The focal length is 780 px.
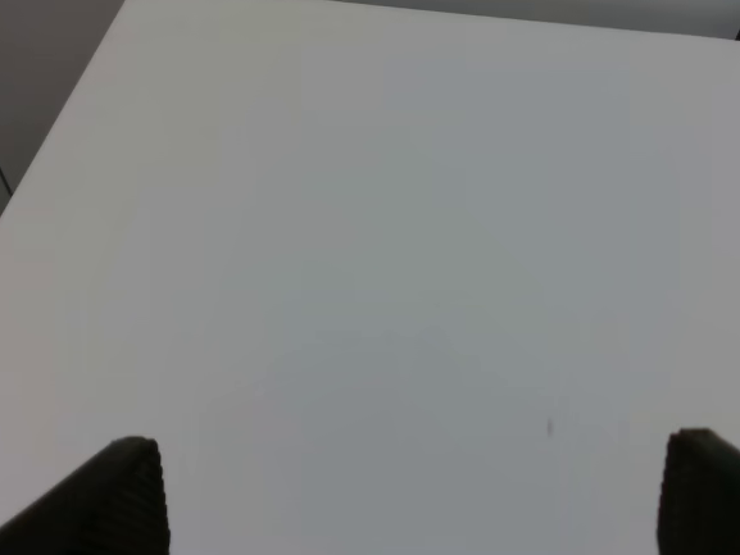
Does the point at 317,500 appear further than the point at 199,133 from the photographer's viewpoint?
No

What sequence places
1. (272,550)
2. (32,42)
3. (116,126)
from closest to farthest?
(272,550), (116,126), (32,42)

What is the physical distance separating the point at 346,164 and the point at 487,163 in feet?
0.301

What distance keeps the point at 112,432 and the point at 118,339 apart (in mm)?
54

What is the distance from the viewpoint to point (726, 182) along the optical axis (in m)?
0.504

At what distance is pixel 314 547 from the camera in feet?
1.100

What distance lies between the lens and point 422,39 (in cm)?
58.8

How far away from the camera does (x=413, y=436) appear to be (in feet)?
1.220

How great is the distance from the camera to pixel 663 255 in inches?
18.02

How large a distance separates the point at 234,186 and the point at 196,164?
0.030 meters

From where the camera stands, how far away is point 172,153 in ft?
1.616

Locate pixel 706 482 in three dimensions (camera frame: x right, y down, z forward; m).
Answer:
(0.045, 0.028, 0.104)

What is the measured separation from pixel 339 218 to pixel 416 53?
18.0 centimetres

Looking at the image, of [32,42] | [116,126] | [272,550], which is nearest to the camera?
[272,550]

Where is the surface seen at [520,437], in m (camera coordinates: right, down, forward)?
(0.072, 0.077, 0.374)

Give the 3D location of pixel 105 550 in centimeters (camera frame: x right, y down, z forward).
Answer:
(-3.4, 3.5, 10.2)

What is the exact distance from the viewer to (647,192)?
0.492 m

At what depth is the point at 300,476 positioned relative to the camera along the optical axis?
35.6 centimetres

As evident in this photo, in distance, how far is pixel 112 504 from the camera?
104 millimetres

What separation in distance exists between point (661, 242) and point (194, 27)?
0.361m

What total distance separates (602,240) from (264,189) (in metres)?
0.206

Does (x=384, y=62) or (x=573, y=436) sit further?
(x=384, y=62)
